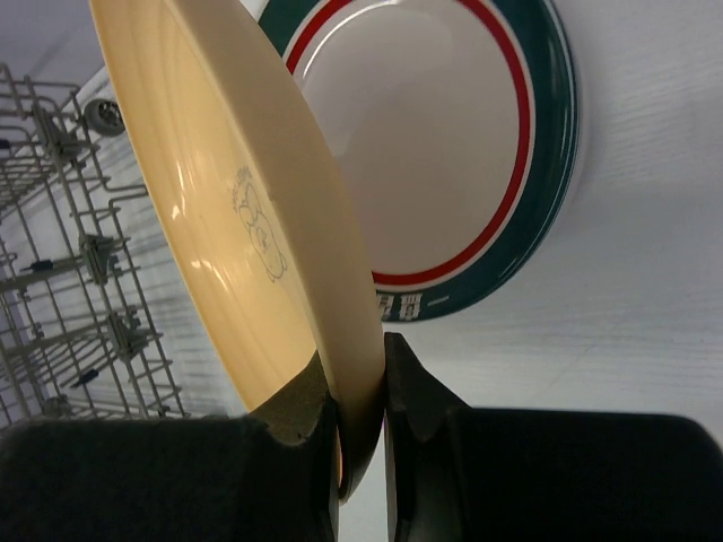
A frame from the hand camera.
Of pixel (96, 80) and pixel (649, 88), which sits deeper in the scene? pixel (96, 80)
Say the depth of pixel (497, 347). approximately 275 millimetres
How distant is pixel (541, 401) from pixel (521, 36)? approximately 198 millimetres
checking depth order, pixel (557, 92) or pixel (541, 401) nearer the camera? pixel (557, 92)
Where along the depth axis is pixel (661, 40), counting from the camera? approximately 194 millimetres
How far is pixel (557, 92) to pixel (649, 88)? approximately 53 millimetres
depth from camera for pixel (521, 36) approximately 190 millimetres
